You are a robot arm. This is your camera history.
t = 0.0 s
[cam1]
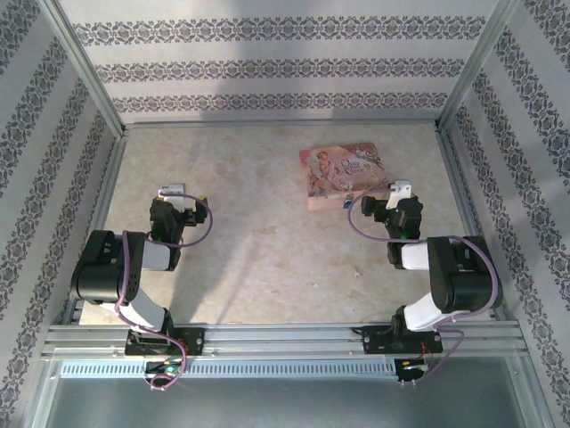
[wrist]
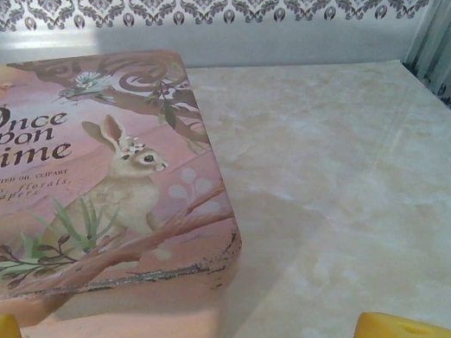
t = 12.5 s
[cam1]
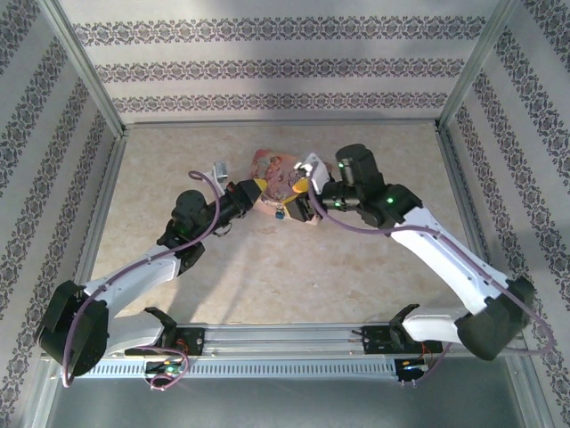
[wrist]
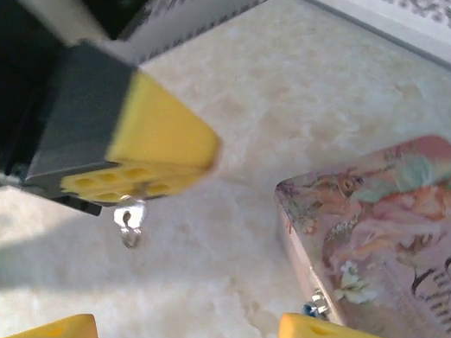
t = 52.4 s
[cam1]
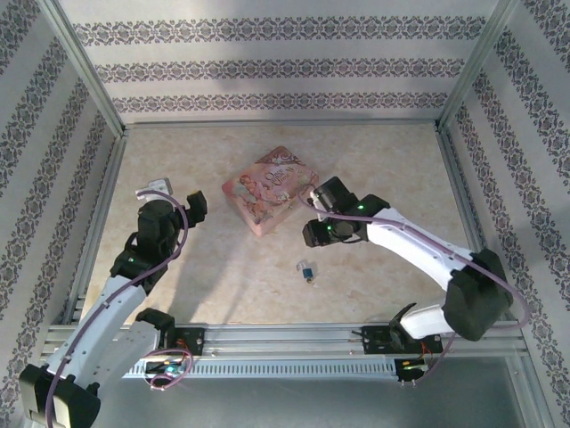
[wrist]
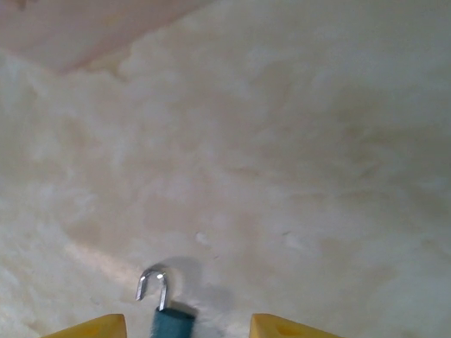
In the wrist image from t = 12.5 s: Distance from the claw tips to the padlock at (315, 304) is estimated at 23 centimeters.
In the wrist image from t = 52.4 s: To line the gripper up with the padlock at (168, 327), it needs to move 1 centimeter left.
